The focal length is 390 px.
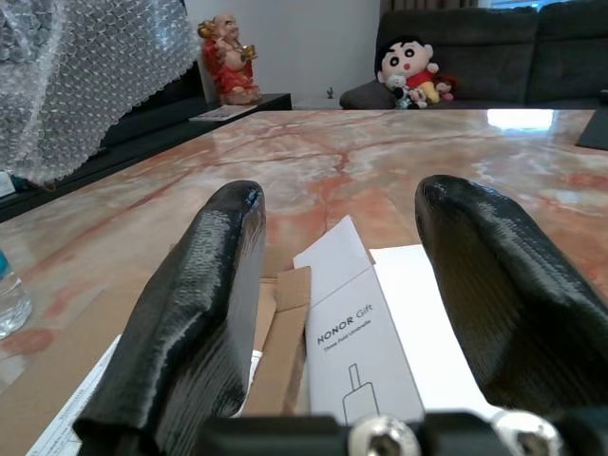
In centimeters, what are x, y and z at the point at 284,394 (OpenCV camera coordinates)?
(-0.8, 9.0, 20.3)

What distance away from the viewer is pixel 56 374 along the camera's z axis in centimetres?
22.5

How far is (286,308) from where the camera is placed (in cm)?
26.2

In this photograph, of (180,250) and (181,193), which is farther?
(181,193)

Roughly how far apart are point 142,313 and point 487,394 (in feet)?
0.20

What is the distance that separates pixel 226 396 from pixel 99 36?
192 millimetres

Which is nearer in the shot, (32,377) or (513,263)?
(513,263)

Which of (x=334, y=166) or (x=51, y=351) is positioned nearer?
(x=51, y=351)

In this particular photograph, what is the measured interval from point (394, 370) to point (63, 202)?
51.8cm

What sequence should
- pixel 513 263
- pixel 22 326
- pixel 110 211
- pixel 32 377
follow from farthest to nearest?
pixel 110 211 → pixel 22 326 → pixel 32 377 → pixel 513 263

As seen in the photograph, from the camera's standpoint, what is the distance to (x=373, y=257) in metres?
0.26

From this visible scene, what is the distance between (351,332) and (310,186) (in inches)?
10.77

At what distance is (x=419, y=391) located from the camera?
16.6cm

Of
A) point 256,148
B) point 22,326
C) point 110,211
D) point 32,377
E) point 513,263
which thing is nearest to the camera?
point 513,263

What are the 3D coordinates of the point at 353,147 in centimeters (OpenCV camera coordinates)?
(8.3, -11.7, 58.9)

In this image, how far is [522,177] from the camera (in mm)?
435

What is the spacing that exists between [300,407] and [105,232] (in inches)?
12.74

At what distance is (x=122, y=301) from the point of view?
0.28m

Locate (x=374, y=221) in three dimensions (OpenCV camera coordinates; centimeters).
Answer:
(7.3, -0.2, 37.3)

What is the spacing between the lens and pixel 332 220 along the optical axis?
15.13 inches

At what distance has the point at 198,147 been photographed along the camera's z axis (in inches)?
27.73

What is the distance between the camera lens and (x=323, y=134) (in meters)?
0.68

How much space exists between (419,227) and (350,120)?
2.248 feet
